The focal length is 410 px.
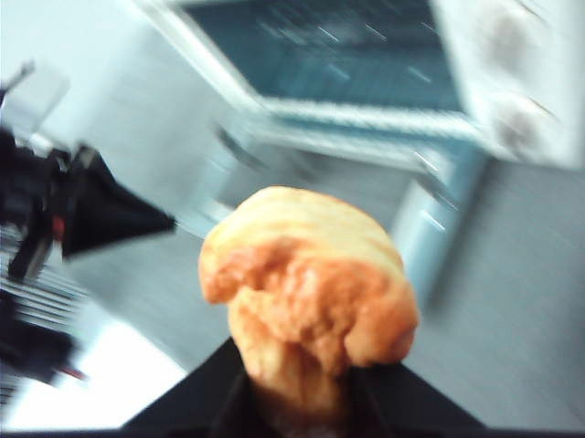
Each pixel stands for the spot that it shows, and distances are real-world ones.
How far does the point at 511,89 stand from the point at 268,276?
0.242 meters

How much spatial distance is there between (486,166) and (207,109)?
420mm

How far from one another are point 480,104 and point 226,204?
317 mm

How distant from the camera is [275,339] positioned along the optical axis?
0.256ft

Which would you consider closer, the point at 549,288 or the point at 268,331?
the point at 268,331

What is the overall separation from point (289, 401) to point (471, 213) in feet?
1.006

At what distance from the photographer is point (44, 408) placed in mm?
519

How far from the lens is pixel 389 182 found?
0.401 meters

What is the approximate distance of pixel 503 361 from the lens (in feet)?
0.947

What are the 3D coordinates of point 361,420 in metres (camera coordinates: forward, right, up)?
(0.083, 0.012, -0.041)

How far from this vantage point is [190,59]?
1.418 ft

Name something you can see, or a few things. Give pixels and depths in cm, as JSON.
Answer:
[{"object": "golden-orange bread", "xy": [306, 275], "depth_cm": 7.6}, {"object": "oven", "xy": [512, 74], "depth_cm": 24.4}]

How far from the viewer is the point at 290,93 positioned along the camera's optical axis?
17.46 inches

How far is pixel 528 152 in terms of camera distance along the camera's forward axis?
30.6 centimetres

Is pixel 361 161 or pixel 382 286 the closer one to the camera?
pixel 382 286

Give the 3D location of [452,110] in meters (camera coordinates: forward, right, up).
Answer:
(0.329, 0.121, 0.085)

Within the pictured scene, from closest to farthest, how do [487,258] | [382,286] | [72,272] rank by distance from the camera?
[382,286] < [487,258] < [72,272]

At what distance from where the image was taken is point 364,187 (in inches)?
16.31
